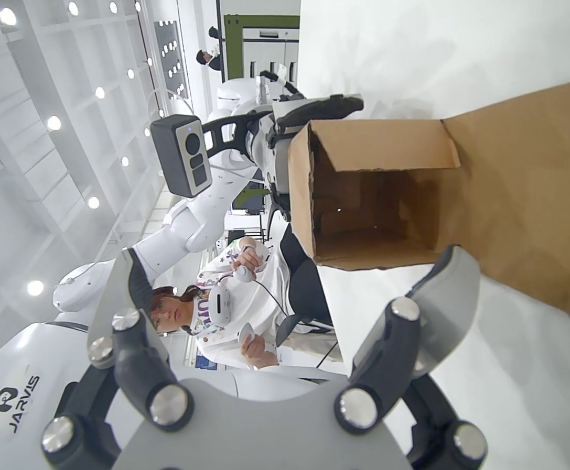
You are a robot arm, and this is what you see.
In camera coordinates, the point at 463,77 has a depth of 125 mm.
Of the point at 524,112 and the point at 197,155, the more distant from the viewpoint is the point at 197,155.
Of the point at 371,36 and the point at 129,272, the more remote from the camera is the point at 371,36.
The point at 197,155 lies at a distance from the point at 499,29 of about 221 mm.
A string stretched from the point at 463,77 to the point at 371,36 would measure 129 mm.
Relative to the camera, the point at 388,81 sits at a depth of 196 mm.
